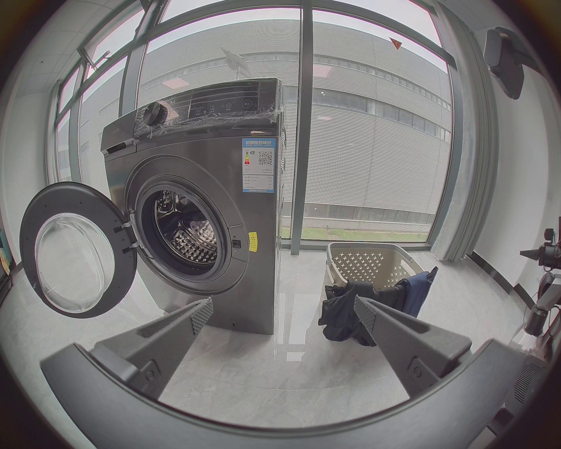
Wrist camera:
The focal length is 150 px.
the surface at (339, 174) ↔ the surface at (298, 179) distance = 14 inches.
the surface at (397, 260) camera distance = 23 inches.
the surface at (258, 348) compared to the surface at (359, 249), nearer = The surface at (258, 348).
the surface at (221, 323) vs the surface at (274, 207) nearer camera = The surface at (274, 207).
